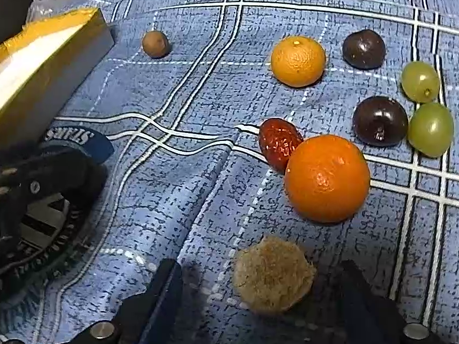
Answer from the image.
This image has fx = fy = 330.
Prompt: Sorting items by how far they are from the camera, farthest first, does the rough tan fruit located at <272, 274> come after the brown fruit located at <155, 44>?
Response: Yes

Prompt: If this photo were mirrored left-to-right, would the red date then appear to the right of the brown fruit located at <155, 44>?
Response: No

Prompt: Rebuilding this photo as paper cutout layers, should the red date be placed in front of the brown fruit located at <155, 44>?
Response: Yes

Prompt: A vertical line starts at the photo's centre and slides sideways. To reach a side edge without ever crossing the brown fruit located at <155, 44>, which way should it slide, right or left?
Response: Right

